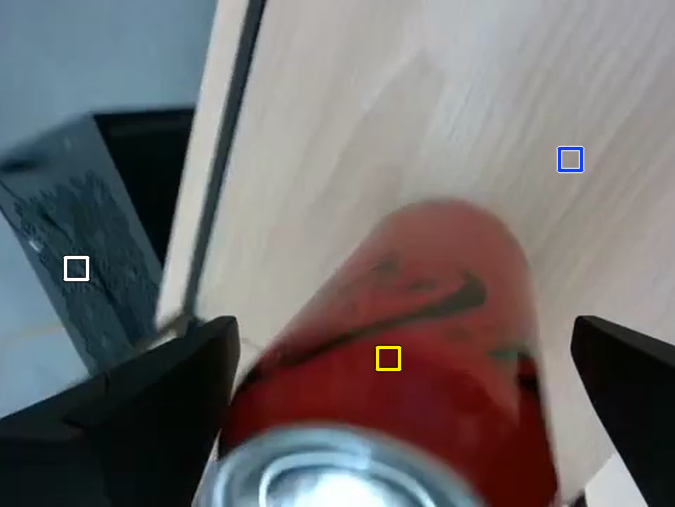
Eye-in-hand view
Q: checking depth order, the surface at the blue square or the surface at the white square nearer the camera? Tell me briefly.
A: The surface at the blue square.
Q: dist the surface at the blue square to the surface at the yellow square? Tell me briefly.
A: approx 4.4 in
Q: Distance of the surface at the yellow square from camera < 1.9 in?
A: No.
